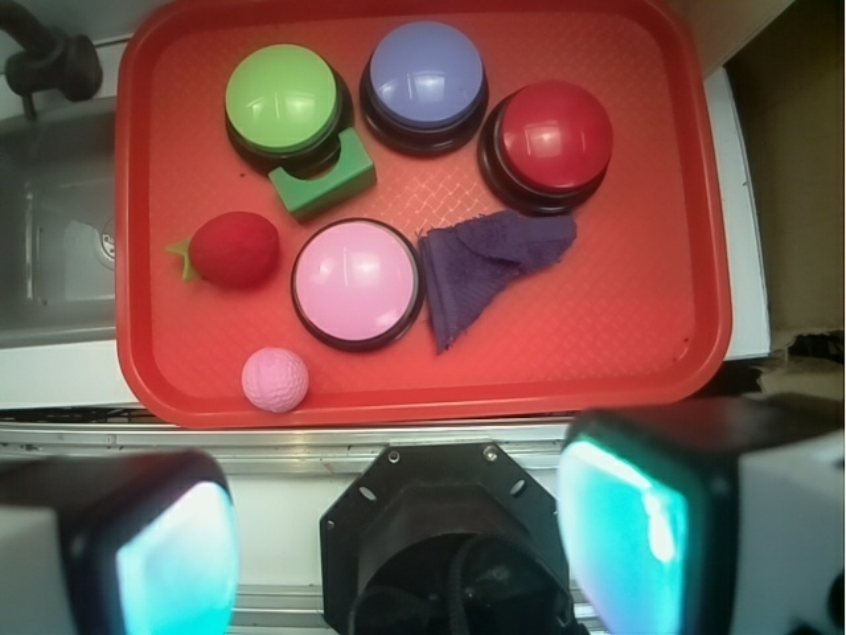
If the purple rag were shoved straight toward the green block @ <324, 173>, which way would it slide in the camera's view, left or right?
=> left
If a card slides sideways across the lens and the green button @ <282, 99> is still visible after the red button @ <547, 140> is hidden, which side did the card come from, right or left?
=> right
Which side of the pink button @ <356, 282>, right or left from the camera's view, is farther from the purple rag for a hand to reach in?
=> left
If the pink button @ <356, 282> were nudged slightly to the right from the camera's view, would the pink button @ <356, 282> and the red button @ <547, 140> end up closer together or further apart?
=> closer together
If y coordinates were measured upward from the bottom edge of the photo, which of the green button @ <282, 99> or the red felt strawberry @ <235, 249> would have the larger y?
=> the green button
